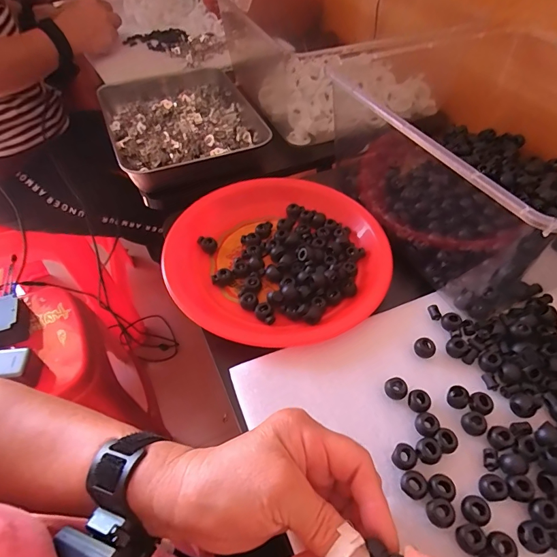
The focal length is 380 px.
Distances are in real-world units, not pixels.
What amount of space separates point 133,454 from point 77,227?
2.357ft

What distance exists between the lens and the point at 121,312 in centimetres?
110.7

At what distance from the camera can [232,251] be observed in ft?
1.395

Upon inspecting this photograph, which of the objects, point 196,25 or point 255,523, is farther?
point 196,25

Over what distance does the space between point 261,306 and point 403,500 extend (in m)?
0.193

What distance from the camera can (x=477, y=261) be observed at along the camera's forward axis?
379mm

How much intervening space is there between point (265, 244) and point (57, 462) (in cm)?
26.3

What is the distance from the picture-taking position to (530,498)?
10.23 inches

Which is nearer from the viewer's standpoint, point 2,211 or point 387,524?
point 387,524

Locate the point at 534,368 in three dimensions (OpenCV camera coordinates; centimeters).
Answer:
(20.9, 7.4, 31.3)

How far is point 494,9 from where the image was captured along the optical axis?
51.4cm

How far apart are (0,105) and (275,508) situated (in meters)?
0.790

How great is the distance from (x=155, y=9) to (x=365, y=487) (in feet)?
3.331

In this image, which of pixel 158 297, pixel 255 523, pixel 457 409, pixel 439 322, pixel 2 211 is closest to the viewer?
pixel 255 523

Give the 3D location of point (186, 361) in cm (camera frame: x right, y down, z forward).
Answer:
(-28.4, 25.5, 118.2)

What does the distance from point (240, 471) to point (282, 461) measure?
25 mm

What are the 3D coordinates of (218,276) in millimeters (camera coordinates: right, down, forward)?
(-62, -2, 394)

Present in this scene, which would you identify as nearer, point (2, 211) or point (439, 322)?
point (439, 322)

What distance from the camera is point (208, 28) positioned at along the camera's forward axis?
0.806 meters

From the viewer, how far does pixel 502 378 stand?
317 millimetres

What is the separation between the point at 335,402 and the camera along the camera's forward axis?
30.8 centimetres

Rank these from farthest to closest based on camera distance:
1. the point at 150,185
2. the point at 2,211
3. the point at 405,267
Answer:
the point at 2,211
the point at 150,185
the point at 405,267

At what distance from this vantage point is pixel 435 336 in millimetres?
351
